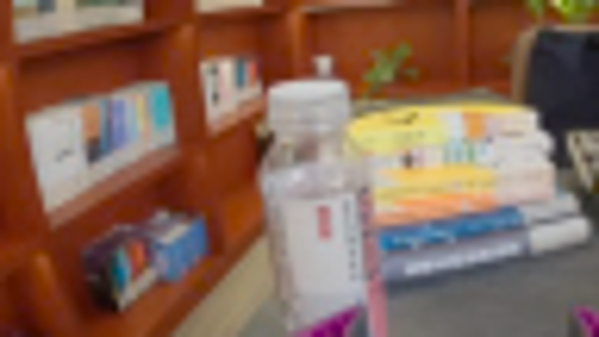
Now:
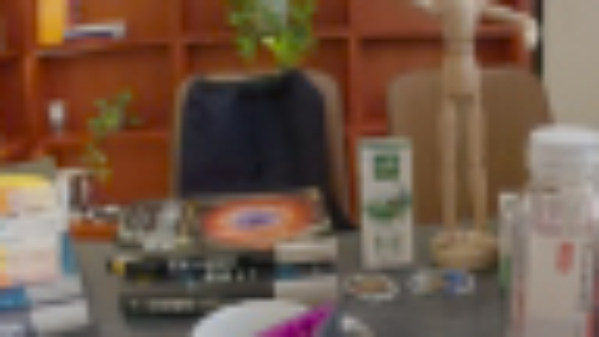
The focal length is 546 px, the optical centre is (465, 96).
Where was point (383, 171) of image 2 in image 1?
out of view
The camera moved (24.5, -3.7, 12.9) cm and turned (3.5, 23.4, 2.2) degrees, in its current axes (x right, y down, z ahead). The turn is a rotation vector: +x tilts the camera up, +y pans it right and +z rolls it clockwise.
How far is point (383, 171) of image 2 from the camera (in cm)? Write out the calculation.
Match in image 1: out of view, so can't triangulate
Depth by eye ≈ 53.6 cm
